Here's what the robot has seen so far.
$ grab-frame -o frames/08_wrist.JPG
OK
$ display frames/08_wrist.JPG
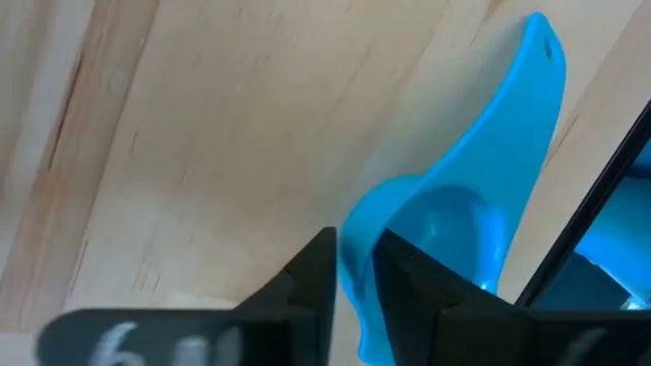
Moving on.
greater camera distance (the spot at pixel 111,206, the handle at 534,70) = The handle at 534,70.
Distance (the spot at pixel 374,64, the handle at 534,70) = 6.0 cm.
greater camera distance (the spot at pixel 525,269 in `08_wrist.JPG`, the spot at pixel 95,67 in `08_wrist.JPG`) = The spot at pixel 525,269 in `08_wrist.JPG`.
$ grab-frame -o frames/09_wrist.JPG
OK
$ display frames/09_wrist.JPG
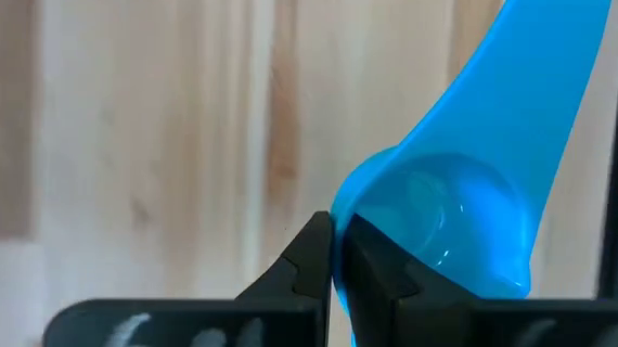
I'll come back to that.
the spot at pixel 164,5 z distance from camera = 14.0 cm.
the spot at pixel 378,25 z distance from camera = 17.0 cm.
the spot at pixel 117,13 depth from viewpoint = 13.5 cm.
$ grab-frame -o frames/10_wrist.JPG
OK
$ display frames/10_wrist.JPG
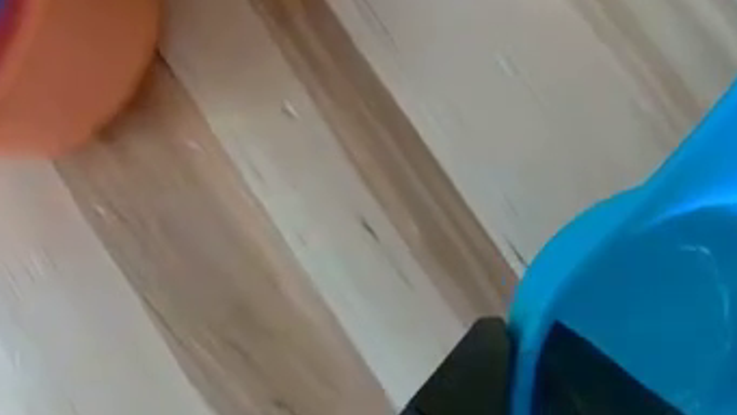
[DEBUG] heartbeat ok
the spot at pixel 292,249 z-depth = 18.5 cm.
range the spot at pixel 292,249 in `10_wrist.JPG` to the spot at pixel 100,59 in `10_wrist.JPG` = 6.3 cm.
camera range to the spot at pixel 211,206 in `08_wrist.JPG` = 10.6 cm.
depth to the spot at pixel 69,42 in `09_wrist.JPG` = 13.1 cm.
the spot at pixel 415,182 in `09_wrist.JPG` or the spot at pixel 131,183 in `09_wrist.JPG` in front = The spot at pixel 415,182 in `09_wrist.JPG`.
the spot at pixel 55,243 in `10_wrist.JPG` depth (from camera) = 20.6 cm.
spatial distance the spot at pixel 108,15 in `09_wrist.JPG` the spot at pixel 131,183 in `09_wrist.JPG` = 6.7 cm.
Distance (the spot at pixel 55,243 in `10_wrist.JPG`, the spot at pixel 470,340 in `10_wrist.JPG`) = 15.0 cm.
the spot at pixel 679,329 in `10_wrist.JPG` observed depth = 12.5 cm.
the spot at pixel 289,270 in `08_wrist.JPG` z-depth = 7.3 cm.
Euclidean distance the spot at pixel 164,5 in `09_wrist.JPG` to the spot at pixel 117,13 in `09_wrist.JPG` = 1.8 cm.
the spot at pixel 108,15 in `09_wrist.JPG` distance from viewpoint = 13.4 cm.
